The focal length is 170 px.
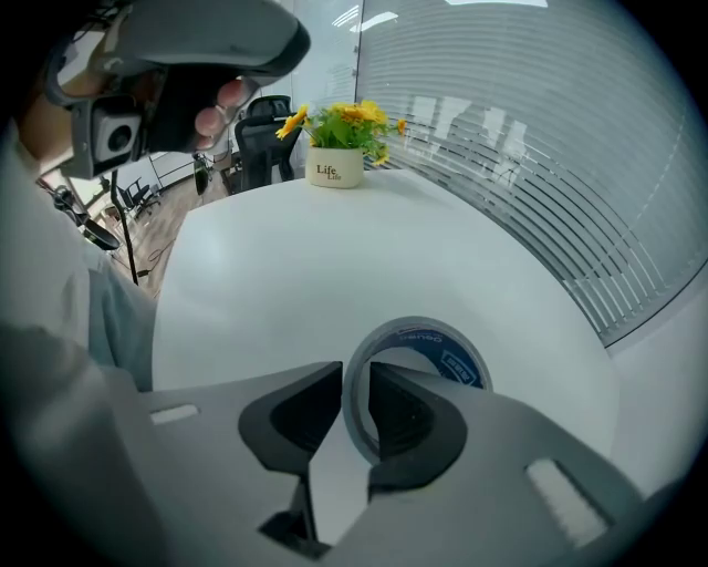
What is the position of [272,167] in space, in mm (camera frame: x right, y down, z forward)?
(-666, -899, 1110)

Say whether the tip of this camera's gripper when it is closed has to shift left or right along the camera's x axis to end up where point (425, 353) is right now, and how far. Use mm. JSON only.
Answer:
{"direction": "right", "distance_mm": 65}

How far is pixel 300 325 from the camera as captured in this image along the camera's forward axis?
0.141 m

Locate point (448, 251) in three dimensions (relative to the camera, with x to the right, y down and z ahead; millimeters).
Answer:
(131, -40, 217)

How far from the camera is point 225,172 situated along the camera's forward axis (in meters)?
1.313

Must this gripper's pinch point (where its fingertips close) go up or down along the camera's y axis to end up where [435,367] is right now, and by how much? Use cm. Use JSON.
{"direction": "down", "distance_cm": 2.1}

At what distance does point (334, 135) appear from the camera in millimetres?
251

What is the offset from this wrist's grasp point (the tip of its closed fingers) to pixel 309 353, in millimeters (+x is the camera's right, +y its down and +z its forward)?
(-31, 7, 20)

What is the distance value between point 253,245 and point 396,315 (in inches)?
7.78

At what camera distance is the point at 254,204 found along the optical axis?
27.2 centimetres

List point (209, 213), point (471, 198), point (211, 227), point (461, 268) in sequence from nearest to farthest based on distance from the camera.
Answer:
point (461, 268) → point (211, 227) → point (209, 213) → point (471, 198)

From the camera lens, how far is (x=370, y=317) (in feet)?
0.494

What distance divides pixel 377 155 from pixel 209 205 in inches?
14.57

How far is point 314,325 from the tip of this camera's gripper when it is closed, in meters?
0.048

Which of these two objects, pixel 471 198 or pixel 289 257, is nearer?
pixel 289 257

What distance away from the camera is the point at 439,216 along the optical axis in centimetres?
28.0

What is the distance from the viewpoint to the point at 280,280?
0.168 metres

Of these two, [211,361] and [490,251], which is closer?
[211,361]

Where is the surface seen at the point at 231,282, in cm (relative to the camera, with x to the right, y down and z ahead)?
(-13.8, 0.3, 16.1)

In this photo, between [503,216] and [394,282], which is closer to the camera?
[394,282]

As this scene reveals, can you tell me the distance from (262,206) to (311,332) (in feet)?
0.841

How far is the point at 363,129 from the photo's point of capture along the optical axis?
0.815 feet

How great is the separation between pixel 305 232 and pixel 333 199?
108 mm

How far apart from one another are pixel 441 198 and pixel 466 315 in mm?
303

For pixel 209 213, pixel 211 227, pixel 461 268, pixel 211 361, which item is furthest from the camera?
pixel 209 213

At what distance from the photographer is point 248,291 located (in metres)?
0.156

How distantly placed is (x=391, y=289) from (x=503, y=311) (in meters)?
0.145
